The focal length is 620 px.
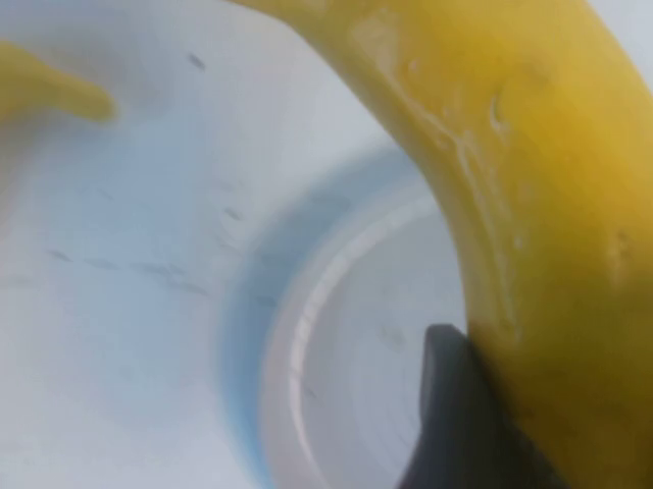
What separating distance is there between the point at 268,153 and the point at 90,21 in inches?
3.49

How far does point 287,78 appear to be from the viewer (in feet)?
0.830

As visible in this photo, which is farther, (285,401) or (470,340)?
(285,401)

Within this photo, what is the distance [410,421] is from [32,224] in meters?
0.174

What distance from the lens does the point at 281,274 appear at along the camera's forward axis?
0.825ft

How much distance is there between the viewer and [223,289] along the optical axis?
0.253m

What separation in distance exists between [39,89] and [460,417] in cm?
22.8

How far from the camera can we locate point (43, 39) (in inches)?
9.88

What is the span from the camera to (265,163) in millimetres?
253

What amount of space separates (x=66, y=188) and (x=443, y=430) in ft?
0.712

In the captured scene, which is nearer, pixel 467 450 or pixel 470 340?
pixel 467 450

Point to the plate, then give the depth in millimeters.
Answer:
[347, 387], 253 millimeters

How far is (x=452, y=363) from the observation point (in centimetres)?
9.8

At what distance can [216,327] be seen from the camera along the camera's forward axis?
0.833 feet

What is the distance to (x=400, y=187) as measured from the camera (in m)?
0.245

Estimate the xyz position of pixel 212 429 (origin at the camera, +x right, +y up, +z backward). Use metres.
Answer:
(-0.046, -0.071, -0.255)

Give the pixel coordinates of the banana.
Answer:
[531, 204]

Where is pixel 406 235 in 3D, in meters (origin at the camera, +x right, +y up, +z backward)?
(0.033, 0.009, -0.249)

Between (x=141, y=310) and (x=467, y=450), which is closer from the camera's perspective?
(x=467, y=450)
